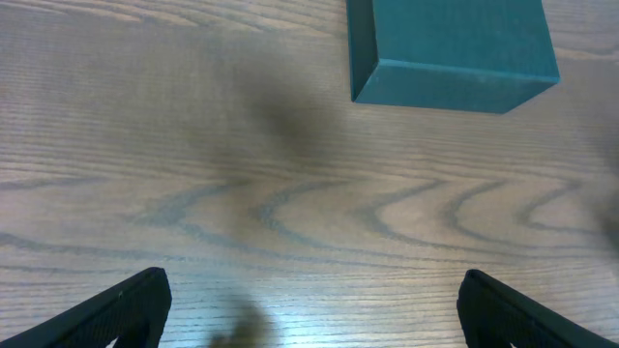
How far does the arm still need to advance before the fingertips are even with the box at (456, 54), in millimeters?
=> ~253mm
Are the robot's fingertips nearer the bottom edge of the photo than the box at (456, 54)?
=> yes
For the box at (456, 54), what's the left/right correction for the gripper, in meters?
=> right: 0.141m
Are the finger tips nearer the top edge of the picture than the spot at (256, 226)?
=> no
